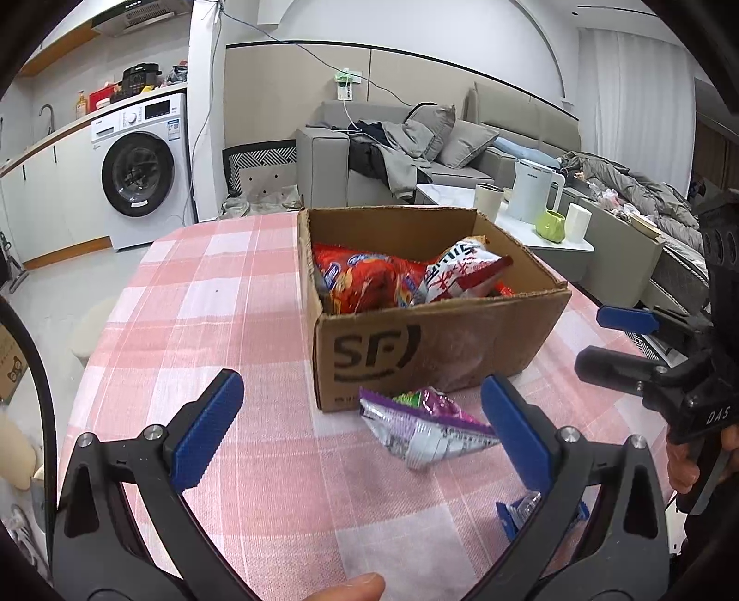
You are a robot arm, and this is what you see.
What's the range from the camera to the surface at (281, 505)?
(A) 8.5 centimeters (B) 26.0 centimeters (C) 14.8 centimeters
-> C
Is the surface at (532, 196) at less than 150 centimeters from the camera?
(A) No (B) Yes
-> B
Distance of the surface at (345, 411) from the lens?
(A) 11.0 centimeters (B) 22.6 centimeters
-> B
